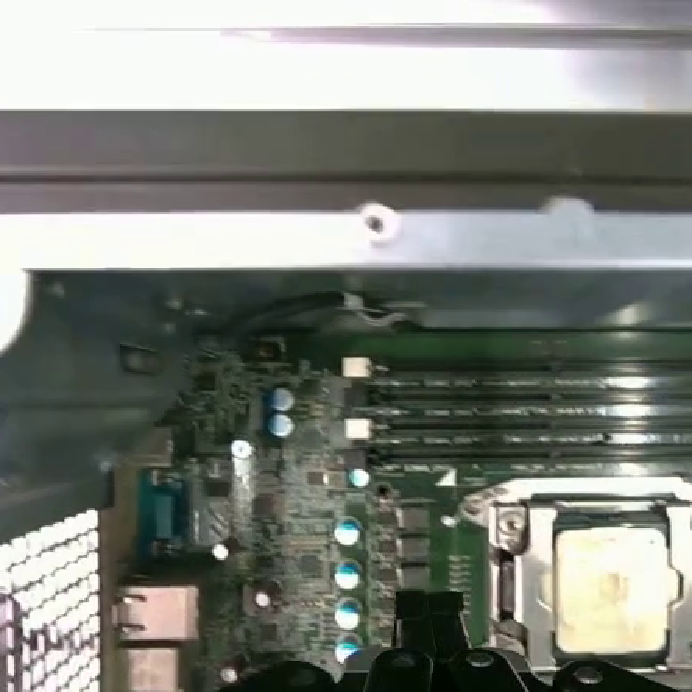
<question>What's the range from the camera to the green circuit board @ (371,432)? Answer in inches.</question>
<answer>Roughly 8 inches from the viewpoint.</answer>
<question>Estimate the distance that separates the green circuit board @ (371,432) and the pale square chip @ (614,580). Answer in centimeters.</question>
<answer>Just about 10 centimeters.</answer>
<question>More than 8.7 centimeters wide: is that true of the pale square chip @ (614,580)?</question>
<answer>No</answer>
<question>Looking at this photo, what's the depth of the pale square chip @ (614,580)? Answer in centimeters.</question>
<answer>Roughly 21 centimeters from the viewpoint.</answer>
